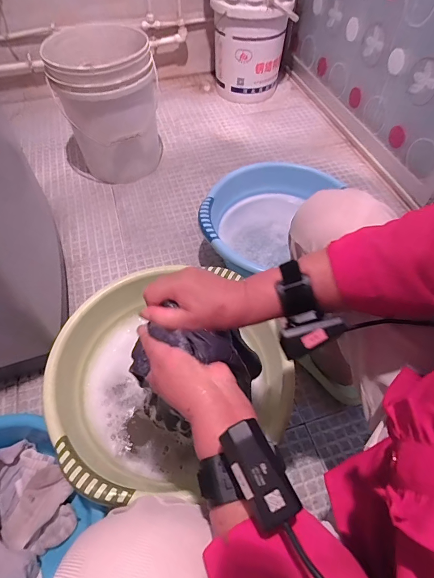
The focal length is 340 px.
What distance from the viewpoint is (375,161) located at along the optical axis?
1191 mm

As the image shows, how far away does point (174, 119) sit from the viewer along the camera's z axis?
1370 mm

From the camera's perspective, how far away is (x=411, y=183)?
1058 mm

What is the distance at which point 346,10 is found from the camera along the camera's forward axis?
114.8 cm

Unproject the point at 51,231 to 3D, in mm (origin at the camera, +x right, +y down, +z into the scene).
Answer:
(-484, -168, 989)

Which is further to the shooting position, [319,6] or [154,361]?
[319,6]

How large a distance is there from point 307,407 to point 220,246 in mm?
408

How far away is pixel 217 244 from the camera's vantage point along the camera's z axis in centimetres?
79.6

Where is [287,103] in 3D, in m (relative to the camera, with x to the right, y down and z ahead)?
(0.294, -0.776, 1.435)

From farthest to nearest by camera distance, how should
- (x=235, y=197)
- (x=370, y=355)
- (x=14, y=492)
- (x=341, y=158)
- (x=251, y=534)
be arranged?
(x=341, y=158)
(x=235, y=197)
(x=14, y=492)
(x=370, y=355)
(x=251, y=534)

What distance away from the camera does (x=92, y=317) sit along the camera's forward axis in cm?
68.1

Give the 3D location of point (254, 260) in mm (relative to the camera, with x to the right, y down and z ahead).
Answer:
(95, -73, 884)

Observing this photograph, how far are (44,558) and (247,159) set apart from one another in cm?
120.9

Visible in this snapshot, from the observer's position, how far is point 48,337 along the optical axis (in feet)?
2.38

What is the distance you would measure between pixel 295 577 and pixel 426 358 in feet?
0.92

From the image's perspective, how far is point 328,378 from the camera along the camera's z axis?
0.74 meters

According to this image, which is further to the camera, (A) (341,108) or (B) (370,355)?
(A) (341,108)

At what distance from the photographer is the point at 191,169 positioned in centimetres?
119.0

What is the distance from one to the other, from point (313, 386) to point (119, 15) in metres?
1.50

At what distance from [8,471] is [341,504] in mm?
580

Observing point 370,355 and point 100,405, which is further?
point 100,405

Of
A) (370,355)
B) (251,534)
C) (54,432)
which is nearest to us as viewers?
(251,534)

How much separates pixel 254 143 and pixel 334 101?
0.35m
